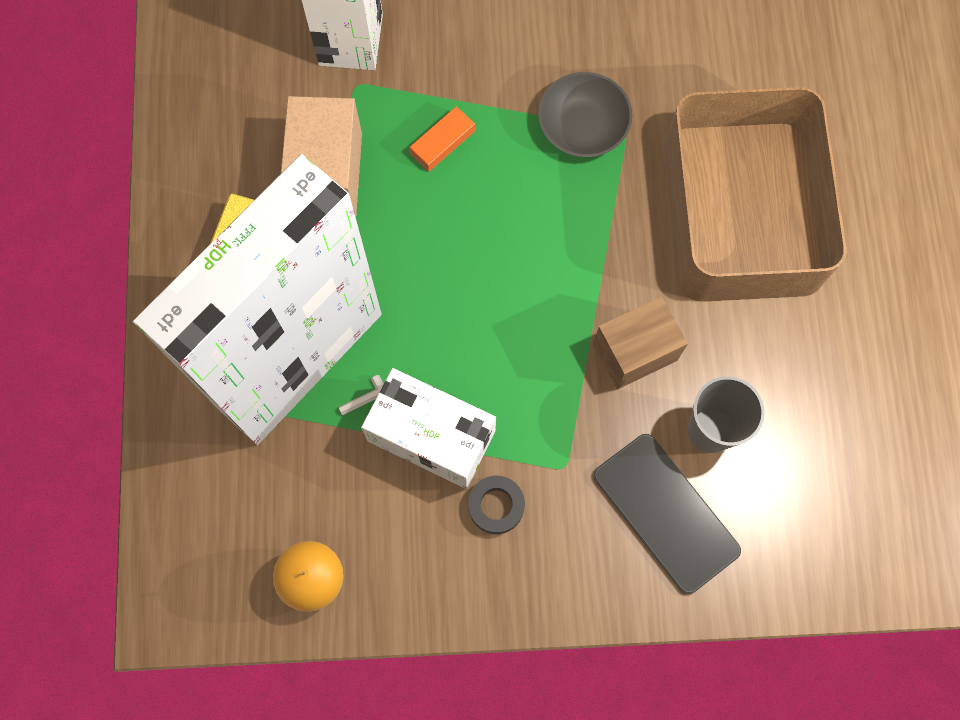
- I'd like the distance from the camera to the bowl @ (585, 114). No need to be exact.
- Around 4 feet
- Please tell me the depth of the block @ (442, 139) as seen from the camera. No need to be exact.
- Around 4 feet
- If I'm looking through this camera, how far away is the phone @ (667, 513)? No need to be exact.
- Around 4 feet
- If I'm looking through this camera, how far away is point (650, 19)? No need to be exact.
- Around 4 feet
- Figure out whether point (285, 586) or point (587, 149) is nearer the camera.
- Point (285, 586)
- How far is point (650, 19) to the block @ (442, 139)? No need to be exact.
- Around 1 foot
